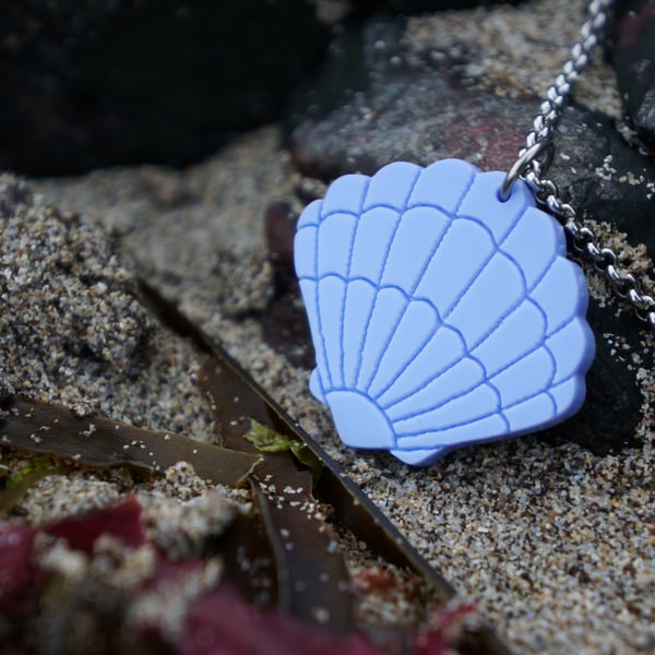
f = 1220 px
Does the gap between the lens and the green leaf at pixel (283, 444) exceed 40 centimetres?

No

Does the gap between the lens and the surface at (578, 93) exceed 10 centimetres?

Yes

Does the gap between the lens and the dark rock at pixel (607, 389) exceed 10 centimetres?

Yes

Does the gap between the lens and the acrylic pendant at pixel (439, 310) exceed 30 centimetres?

No

Does the gap between the lens and the metal bail loop exceed 7.3 centimetres?

Yes

Does the gap between the lens and the surface at (489, 281) exceed 7 centimetres?

Yes

quick q: the surface at (110, 429) under 10 centimetres from the cam?

No

Estimate the camera's range to the surface at (421, 197). I need it in cm.

16.2

